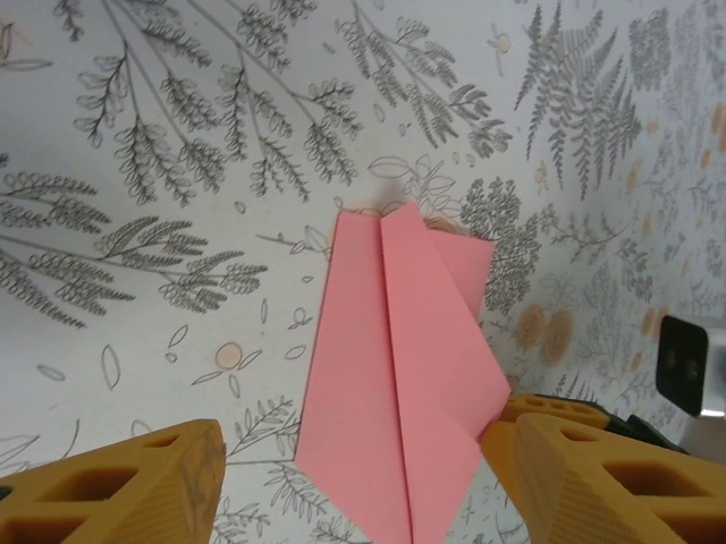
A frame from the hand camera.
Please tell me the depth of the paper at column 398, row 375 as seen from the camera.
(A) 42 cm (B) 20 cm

B

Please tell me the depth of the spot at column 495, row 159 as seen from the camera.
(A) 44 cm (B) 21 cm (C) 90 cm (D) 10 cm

B

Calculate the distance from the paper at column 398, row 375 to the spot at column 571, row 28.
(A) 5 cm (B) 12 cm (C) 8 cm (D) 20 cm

D

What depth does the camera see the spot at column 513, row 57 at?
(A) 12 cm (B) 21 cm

B

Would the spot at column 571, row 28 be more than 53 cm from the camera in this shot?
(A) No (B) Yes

A

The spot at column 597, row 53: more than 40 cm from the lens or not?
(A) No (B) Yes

A

